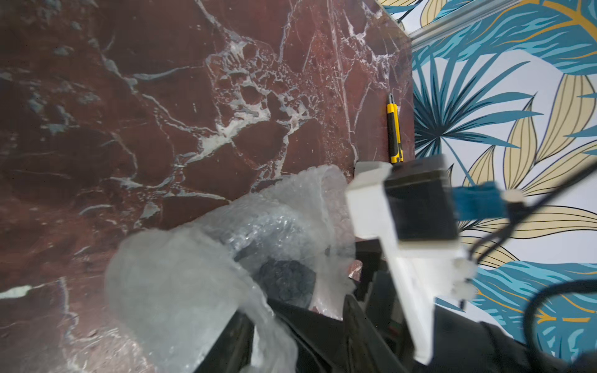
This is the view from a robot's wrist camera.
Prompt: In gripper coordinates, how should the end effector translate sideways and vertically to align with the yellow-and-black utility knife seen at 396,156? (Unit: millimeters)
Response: 221 millimetres right, 66 millimetres down

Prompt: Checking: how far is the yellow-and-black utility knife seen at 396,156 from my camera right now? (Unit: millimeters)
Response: 464 millimetres

